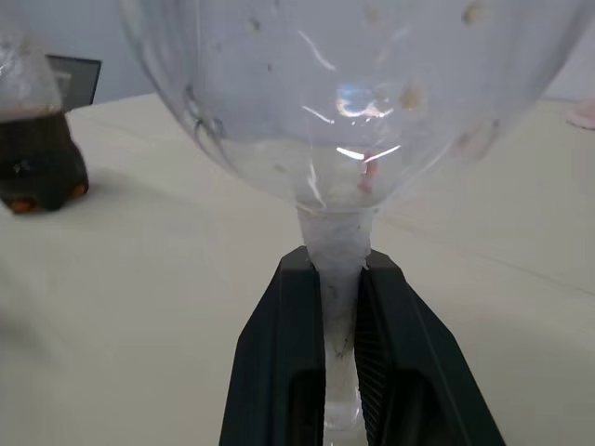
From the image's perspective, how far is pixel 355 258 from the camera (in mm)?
76

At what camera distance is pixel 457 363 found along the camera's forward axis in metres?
0.061

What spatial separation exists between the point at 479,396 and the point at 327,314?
0.106 feet

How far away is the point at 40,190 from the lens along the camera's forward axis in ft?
0.835

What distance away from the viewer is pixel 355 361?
0.262 feet

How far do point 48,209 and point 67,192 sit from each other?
0.017m

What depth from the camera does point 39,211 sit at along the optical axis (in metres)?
0.269

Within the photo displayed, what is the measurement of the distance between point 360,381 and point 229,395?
0.031 metres

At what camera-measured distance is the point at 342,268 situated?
77 millimetres

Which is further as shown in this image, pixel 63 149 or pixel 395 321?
pixel 63 149

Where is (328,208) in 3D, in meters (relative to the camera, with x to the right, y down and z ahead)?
(0.007, -0.003, 0.070)

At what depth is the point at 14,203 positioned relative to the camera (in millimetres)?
257

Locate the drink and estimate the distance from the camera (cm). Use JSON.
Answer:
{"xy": [36, 172], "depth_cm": 25.0}

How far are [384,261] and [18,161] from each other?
0.265 m

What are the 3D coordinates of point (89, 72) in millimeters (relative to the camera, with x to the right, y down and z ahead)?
(-431, -323, 766)

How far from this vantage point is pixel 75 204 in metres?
0.275

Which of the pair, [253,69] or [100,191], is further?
[100,191]

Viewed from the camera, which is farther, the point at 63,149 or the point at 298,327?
the point at 63,149
